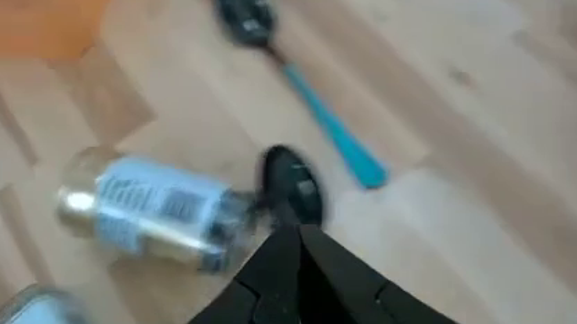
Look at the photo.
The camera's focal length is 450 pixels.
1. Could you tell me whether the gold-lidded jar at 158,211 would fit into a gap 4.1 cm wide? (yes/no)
No
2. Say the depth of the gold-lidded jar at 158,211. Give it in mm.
253 mm.
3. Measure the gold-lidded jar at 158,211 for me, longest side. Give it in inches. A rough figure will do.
It measures roughly 5 in.
